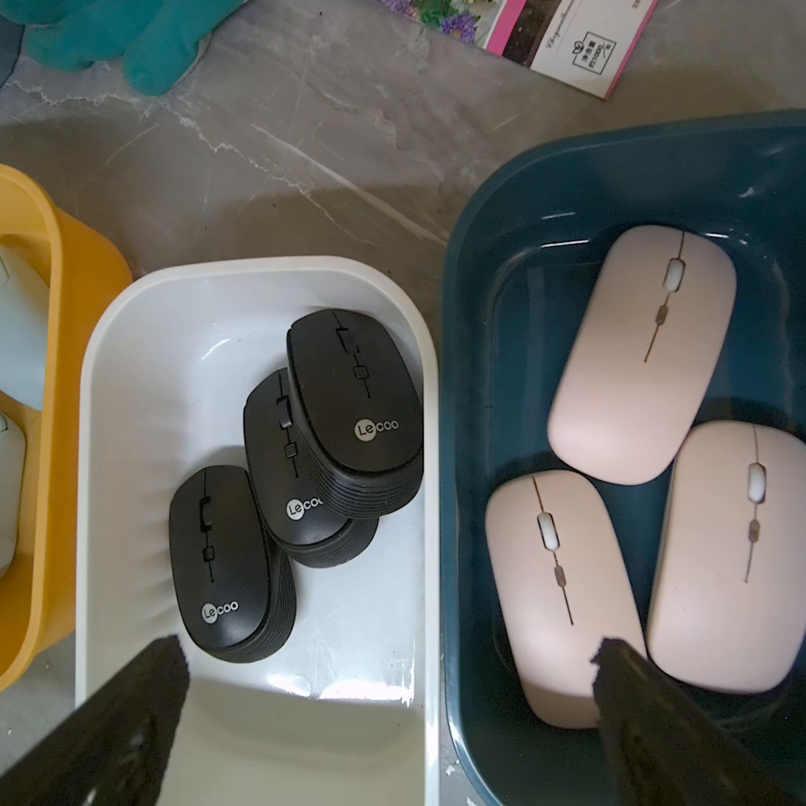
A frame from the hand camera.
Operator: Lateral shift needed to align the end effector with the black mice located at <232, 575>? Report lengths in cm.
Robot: left: 7.1
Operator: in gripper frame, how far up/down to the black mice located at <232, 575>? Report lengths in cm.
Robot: down: 8.6
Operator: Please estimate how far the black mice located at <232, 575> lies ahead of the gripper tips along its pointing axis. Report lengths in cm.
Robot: 10.5
